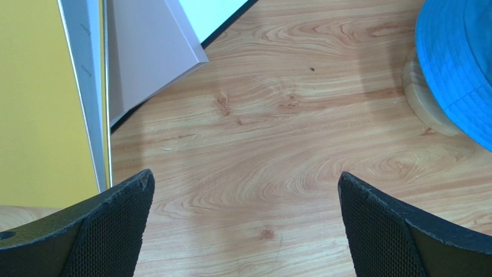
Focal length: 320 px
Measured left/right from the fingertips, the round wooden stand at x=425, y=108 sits 237 mm right.
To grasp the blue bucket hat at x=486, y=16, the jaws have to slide right.
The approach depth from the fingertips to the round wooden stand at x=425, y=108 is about 220 mm.
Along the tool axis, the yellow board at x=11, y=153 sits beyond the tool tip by 92 mm.
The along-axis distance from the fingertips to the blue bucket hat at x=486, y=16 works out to 194 mm.
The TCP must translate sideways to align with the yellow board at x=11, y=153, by 218 mm left.
